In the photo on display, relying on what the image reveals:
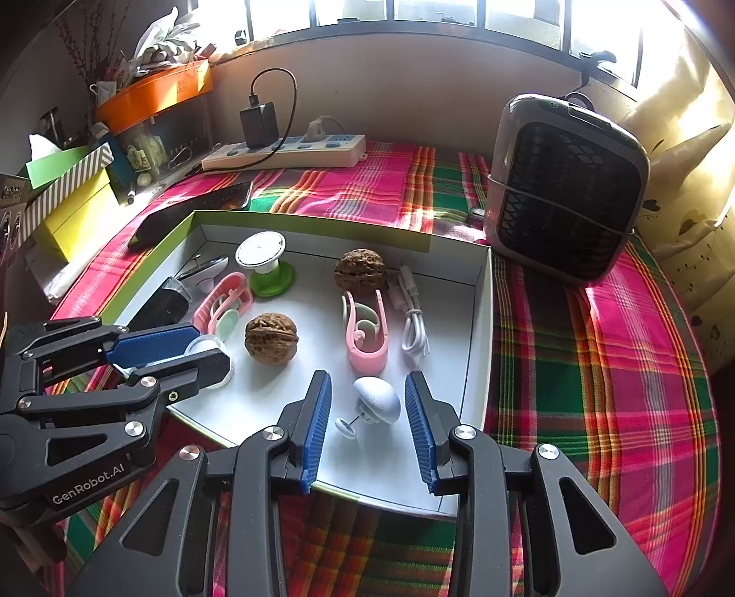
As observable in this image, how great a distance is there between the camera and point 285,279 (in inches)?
7.49

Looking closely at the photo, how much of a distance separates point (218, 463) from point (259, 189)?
315 mm

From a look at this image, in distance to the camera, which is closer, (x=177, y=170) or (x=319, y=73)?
(x=319, y=73)

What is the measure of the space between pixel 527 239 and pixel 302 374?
17.6cm

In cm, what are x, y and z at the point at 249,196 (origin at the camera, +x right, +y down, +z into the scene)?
(-12.5, -12.1, 27.1)

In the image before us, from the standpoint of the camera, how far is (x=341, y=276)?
16.7 centimetres

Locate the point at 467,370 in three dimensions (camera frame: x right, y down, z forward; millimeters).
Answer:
(56, 34, 145)

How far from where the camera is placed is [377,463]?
0.119m

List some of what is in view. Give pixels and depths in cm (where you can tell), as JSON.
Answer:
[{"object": "white box tray", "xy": [478, 322]}, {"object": "white cable", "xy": [411, 317]}, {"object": "power strip", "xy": [285, 154], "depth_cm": 33.1}, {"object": "grey fan heater", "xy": [565, 188], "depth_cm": 13.8}, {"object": "orange bin", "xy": [152, 92]}]

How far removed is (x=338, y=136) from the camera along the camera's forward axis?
0.354 metres

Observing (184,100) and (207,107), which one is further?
(207,107)

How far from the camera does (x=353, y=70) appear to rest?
1.141 ft

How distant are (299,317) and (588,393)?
19.4cm

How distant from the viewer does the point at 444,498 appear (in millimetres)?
105

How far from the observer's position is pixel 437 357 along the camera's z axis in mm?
153

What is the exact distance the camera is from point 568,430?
0.119 metres

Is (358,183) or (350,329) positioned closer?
(350,329)
